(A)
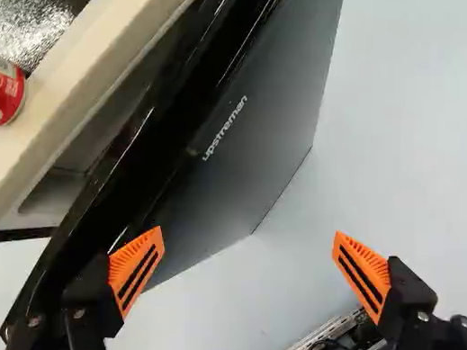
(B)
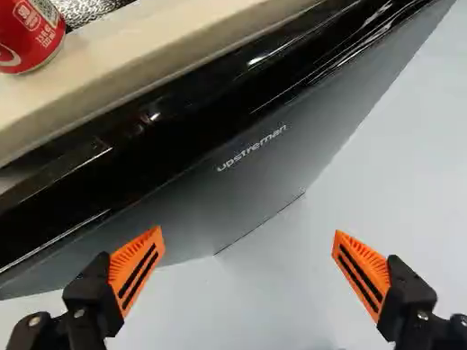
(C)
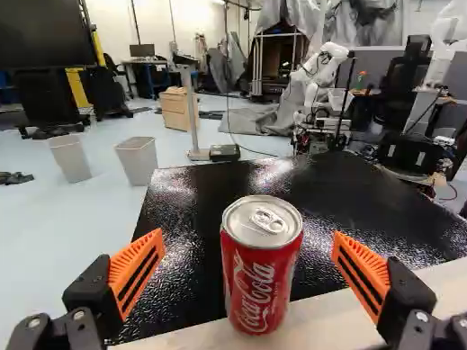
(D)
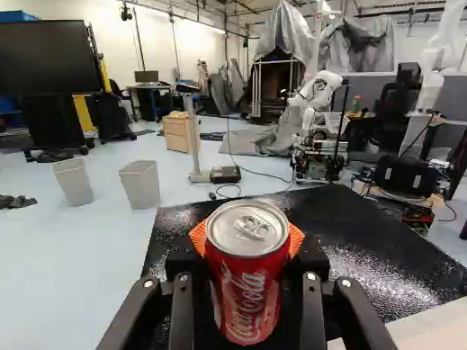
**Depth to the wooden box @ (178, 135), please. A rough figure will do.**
approximately 138 inches

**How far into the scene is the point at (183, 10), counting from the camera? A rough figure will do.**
approximately 262 inches

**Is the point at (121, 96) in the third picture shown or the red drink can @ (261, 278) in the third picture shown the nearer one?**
the red drink can @ (261, 278) in the third picture shown

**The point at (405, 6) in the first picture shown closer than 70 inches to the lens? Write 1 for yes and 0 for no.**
1

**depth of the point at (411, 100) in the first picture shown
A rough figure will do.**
approximately 32 inches

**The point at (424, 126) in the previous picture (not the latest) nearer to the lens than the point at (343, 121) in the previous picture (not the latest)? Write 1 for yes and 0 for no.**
1

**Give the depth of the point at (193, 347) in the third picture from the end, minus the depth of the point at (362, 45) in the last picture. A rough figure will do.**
-101 inches

